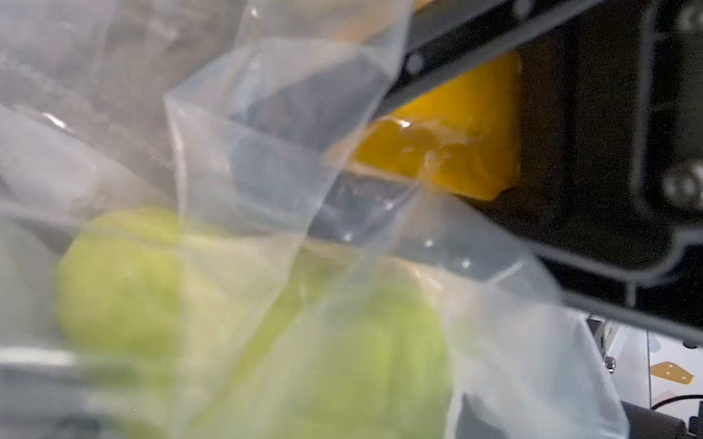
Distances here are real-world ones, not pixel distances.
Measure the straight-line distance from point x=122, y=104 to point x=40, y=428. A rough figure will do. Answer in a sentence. The 3D distance between point x=122, y=104 and point x=40, y=428 comes to 3 inches.
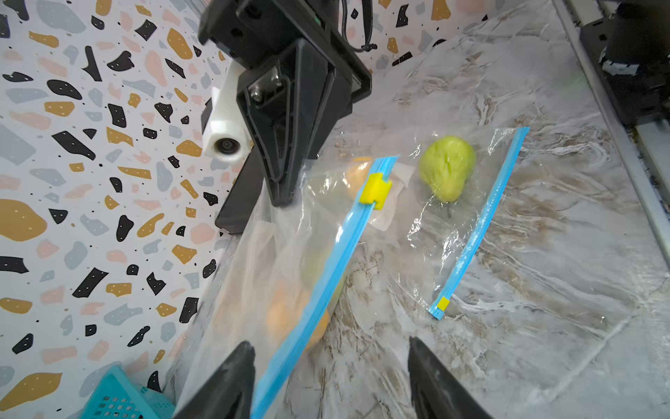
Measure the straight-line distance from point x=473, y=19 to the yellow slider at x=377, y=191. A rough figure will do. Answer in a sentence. The 3D distance between point x=473, y=19 and the yellow slider at x=377, y=191 comes to 26 inches.
